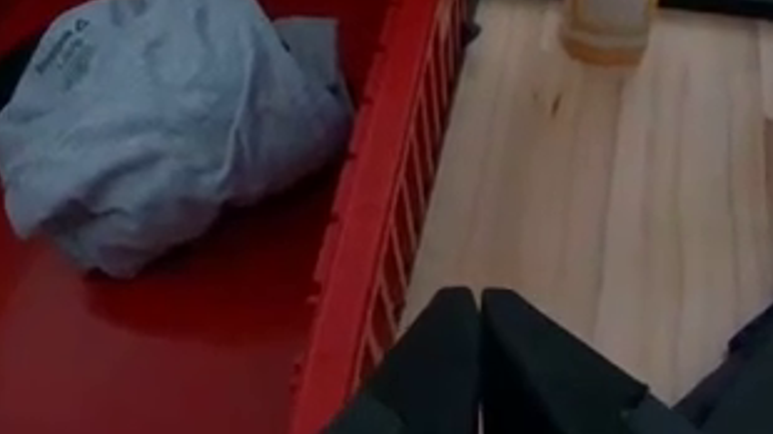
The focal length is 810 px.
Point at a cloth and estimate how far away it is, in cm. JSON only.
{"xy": [178, 108], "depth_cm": 47.4}
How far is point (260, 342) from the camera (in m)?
0.513
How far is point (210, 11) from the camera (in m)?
0.511
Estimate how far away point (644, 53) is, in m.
0.698
